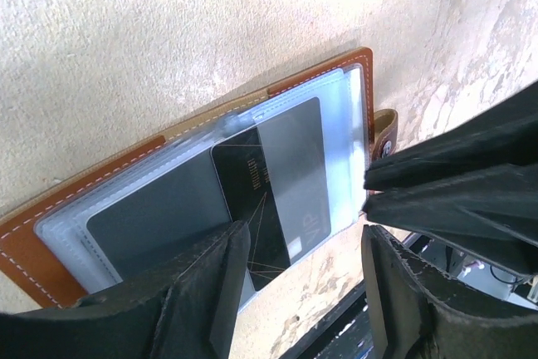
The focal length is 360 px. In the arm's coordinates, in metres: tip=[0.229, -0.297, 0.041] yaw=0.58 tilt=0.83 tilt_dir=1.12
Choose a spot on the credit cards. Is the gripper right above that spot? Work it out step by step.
Credit cards: pixel (289, 169)
Where the gripper would land: (268, 207)
Gap right in the picture: about 0.013 m
Gap up in the picture: about 0.015 m
Picture right, in the arm's axes = (cos(yaw), sin(yaw)) = (cos(0.58), sin(0.58)) = (0.836, 0.548)
Picture up, in the arm's axes = (-sin(yaw), cos(yaw)) = (-0.548, 0.836)
Move = gap right * picture right + gap up * picture up = 0.013 * (0.836, 0.548) + 0.015 * (-0.548, 0.836) = (0.003, 0.020) m
New position = tip + move = (0.229, -0.297) + (0.003, 0.020) = (0.232, -0.277) m
Distance to move = sqrt(0.003^2 + 0.020^2) = 0.02022 m
Lined up (within 0.02 m)? 0.02022 >= 0.02, so no
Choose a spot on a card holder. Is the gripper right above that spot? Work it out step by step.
Card holder: pixel (23, 255)
Where the gripper would land: (268, 207)
Gap right in the picture: about -0.086 m
Gap up in the picture: about 0.017 m (measured parallel to the ground, though from here the point appears below the landing spot)
Picture right, in the arm's axes = (cos(yaw), sin(yaw)) = (cos(0.58), sin(0.58)) = (0.836, 0.548)
Picture up, in the arm's axes = (-sin(yaw), cos(yaw)) = (-0.548, 0.836)
Move = gap right * picture right + gap up * picture up = -0.086 * (0.836, 0.548) + 0.017 * (-0.548, 0.836) = (-0.081, -0.033) m
New position = tip + move = (0.229, -0.297) + (-0.081, -0.033) = (0.148, -0.330) m
Distance to move = sqrt((-0.081)^2 + (-0.033)^2) = 0.087 m
Lined up (within 0.02 m)? 0.087 >= 0.02, so no
